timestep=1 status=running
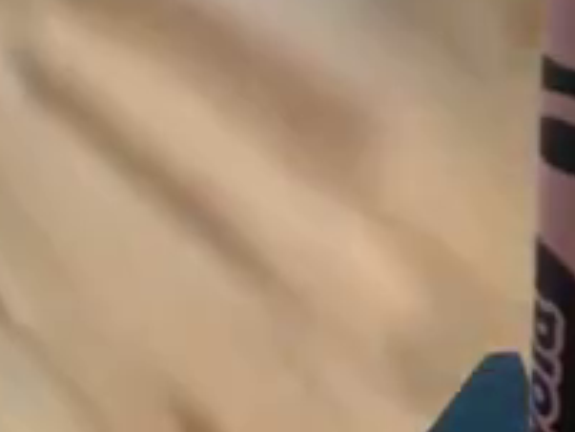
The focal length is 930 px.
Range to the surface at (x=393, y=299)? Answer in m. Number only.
0.340

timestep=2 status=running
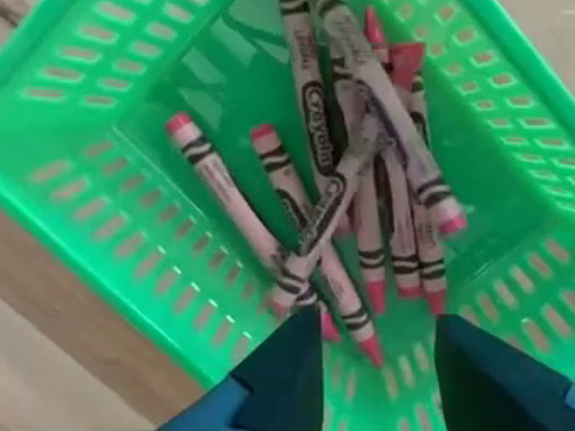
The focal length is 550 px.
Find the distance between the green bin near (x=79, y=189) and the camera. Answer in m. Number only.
0.157

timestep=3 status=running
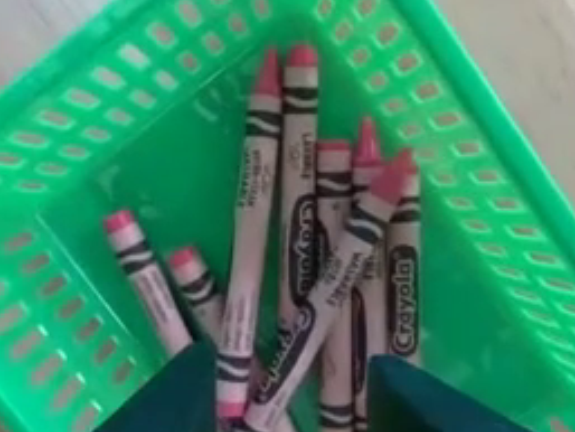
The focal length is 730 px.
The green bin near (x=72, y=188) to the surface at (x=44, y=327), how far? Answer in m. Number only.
0.040

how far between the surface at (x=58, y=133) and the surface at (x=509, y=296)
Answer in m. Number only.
0.119

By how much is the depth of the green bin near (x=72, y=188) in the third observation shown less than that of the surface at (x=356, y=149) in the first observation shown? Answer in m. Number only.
0.173

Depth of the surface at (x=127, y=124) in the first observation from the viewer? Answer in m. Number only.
0.449

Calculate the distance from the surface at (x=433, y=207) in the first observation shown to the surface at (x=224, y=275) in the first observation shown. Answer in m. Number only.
0.102

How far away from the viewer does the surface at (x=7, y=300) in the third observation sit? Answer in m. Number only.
0.161

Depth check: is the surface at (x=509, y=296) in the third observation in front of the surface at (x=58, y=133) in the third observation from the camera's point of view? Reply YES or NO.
NO

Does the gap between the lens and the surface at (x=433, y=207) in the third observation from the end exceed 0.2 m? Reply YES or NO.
YES

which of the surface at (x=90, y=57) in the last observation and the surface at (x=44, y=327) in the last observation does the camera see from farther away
surface at (x=44, y=327) in the last observation

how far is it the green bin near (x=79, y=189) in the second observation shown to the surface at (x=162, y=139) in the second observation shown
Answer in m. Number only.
0.037

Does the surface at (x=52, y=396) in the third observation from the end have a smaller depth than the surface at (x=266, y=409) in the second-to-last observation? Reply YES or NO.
NO

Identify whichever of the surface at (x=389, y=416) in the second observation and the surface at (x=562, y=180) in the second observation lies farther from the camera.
surface at (x=389, y=416) in the second observation

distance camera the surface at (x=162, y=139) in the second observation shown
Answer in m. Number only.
0.186

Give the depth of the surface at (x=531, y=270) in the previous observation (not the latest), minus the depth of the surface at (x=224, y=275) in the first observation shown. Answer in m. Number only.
-0.226

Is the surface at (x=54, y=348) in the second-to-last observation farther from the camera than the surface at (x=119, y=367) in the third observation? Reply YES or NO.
YES

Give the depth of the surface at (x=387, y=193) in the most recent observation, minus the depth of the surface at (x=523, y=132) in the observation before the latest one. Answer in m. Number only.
0.034

